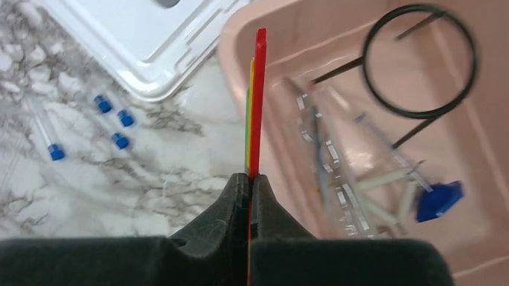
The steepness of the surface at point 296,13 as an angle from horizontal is 84 deg.
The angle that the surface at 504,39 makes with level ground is 83 deg.
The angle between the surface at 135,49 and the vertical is 86 deg.
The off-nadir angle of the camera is 5 deg.
